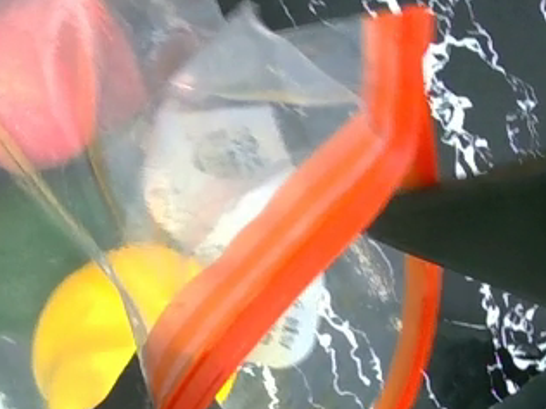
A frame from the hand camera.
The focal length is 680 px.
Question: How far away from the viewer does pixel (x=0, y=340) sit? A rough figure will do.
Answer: About 30 cm.

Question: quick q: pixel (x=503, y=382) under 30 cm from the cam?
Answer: No.

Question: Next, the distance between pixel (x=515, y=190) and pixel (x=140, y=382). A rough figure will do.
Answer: About 12 cm.

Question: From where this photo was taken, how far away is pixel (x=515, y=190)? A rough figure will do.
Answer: About 19 cm.

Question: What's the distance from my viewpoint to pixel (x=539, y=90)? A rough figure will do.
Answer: About 44 cm.

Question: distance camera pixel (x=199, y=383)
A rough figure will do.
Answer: About 10 cm.

